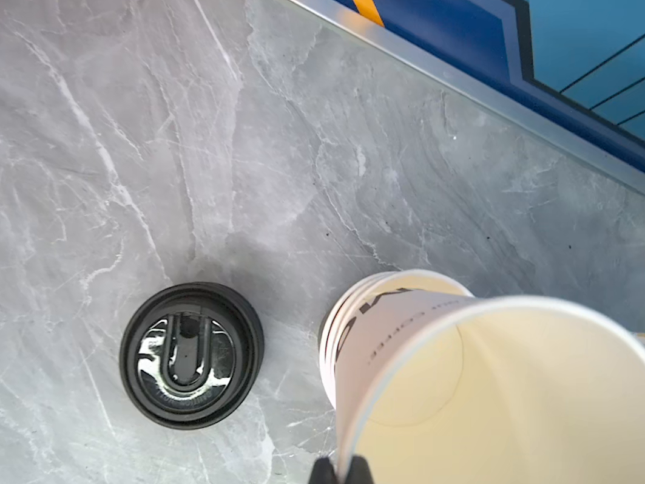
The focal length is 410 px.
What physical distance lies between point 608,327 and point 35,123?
1.212 ft

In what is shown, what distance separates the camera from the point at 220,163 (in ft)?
1.107

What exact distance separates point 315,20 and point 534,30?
0.192 m

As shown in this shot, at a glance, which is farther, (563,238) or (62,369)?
(563,238)

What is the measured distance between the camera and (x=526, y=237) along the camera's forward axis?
38.6 cm

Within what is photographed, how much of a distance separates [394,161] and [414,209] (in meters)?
0.044

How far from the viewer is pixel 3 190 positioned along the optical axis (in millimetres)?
304

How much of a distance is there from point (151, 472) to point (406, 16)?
0.418 metres

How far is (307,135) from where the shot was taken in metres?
0.355

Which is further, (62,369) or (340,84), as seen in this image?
(340,84)

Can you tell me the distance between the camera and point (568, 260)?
1.290 ft

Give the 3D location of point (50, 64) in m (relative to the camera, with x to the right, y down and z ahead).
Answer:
(-0.205, -0.126, 0.321)

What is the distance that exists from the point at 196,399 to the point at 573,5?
0.388 meters

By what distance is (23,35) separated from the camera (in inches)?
12.60

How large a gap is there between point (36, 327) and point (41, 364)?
0.082 feet

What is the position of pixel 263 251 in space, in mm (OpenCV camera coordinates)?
(-47, 7, 335)

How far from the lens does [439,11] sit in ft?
1.209

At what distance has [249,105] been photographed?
34.8 centimetres

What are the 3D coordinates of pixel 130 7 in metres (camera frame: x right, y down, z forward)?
(-0.153, -0.177, 0.339)

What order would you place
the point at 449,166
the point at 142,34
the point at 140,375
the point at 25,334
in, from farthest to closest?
the point at 449,166, the point at 142,34, the point at 25,334, the point at 140,375

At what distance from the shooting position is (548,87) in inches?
15.64

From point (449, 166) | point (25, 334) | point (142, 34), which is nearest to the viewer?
point (25, 334)

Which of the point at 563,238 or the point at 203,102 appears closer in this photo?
the point at 203,102
